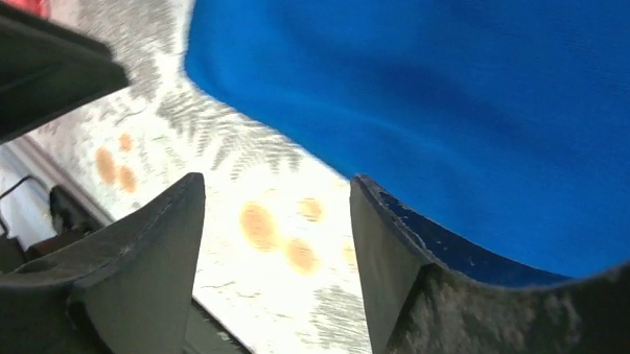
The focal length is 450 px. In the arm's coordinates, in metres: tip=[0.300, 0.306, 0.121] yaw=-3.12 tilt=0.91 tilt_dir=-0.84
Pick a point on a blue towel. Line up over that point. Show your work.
Blue towel: pixel (475, 59)
Spot straight below the gripper: (426, 118)
Offset right in the image ~ 0.024 m
Offset up in the image ~ 0.032 m
Image right, in the arm's axes = (cos(yaw), sin(yaw)) = (cos(-3.12), sin(-3.12)) = (-1.000, -0.022)
Image up, in the arm's axes = (-sin(yaw), cos(yaw)) = (0.022, -1.000)
Move = offset right * image right + offset up * image up = 0.024 * (-1.000, -0.022) + 0.032 * (0.022, -1.000) = (-0.023, -0.033) m
New position = tip + move = (0.300, 0.306) + (-0.023, -0.033) = (0.277, 0.273) m
Length of the move = sqrt((-0.023)**2 + (-0.033)**2) = 0.040 m
Lined up before the move (within 0.02 m)? 0.040 >= 0.02, so no
